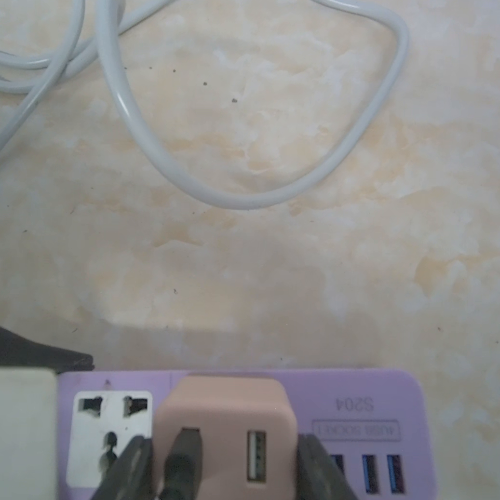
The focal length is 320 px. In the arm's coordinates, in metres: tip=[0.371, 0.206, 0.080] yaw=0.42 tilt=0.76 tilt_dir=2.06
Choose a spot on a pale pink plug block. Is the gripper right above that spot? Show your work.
Pale pink plug block: pixel (225, 413)
Spot straight below the gripper: (225, 435)
Error right in the picture ≈ 0.000 m
Error up in the picture ≈ 0.008 m
Picture right, in the arm's axes = (cos(yaw), sin(yaw)) = (cos(0.42), sin(0.42)) = (0.913, 0.408)
Picture up, in the arm's axes = (-sin(yaw), cos(yaw)) = (-0.408, 0.913)
Move = error right × picture right + error up × picture up = 0.000 × (0.913, 0.408) + 0.008 × (-0.408, 0.913) = (-0.003, 0.007) m
Goal = tip + move = (0.371, 0.206) + (-0.003, 0.007) = (0.368, 0.213) m
Distance to move = √((-0.003)² + 0.007²) = 0.008 m
Lined up (within 0.02 m)? 0.008 < 0.02, so yes
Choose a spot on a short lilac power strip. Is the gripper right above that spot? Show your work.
Short lilac power strip: pixel (366, 427)
Spot straight below the gripper: (225, 435)
Error right in the picture ≈ 0.049 m
Error up in the picture ≈ -0.002 m
Picture right, in the arm's axes = (cos(yaw), sin(yaw)) = (cos(0.42), sin(0.42)) = (0.913, 0.408)
Picture up, in the arm's axes = (-sin(yaw), cos(yaw)) = (-0.408, 0.913)
Move = error right × picture right + error up × picture up = 0.049 × (0.913, 0.408) + (-0.002) × (-0.408, 0.913) = (0.046, 0.018) m
Goal = tip + move = (0.371, 0.206) + (0.046, 0.018) = (0.417, 0.224) m
Distance to move = √(0.046² + 0.018²) = 0.049 m
Lined up (within 0.02 m)? 0.049 ≥ 0.02, so no
